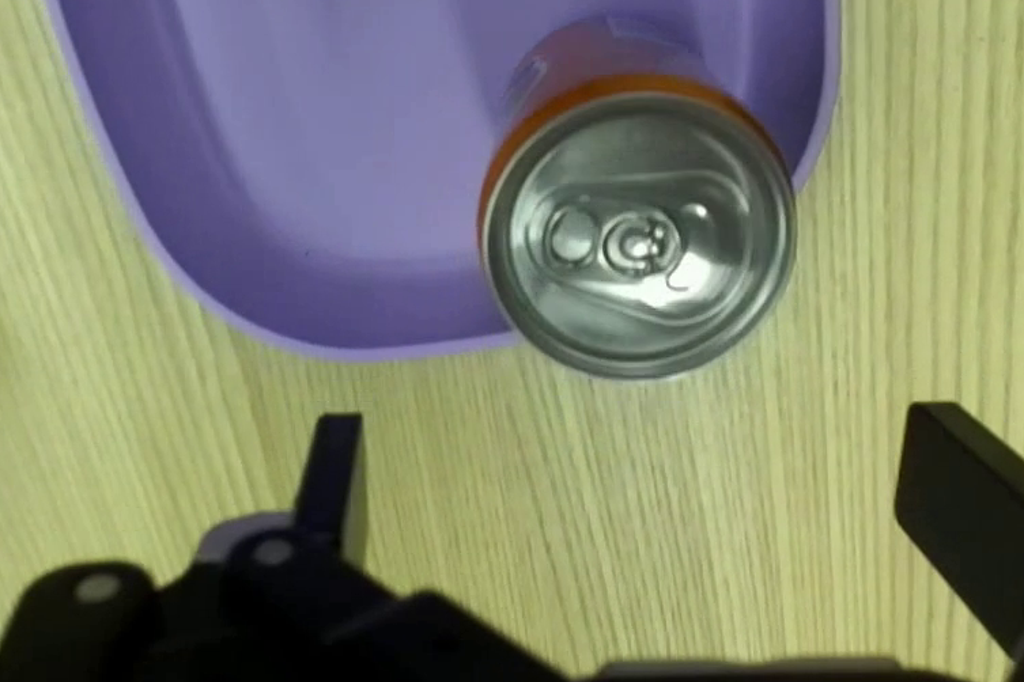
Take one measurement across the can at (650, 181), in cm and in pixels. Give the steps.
Physical size ≈ 5.2 cm
Opposite edges: (505, 314), (737, 103)
Size in the image = √((737 - 505)² + (314 - 103)²) = 314 px
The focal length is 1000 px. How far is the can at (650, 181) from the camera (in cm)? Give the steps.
Distance = focal length × physical size / size in the image = 1000 × 5.2 / 314 = 16.6 cm
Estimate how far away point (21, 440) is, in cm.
33.1
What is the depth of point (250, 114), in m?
0.279
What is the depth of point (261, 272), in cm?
28.0
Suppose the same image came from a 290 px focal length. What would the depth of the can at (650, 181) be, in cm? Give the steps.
Distance = focal length × physical size / size in the image = 290 × 5.2 / 314 = 4.8 cm
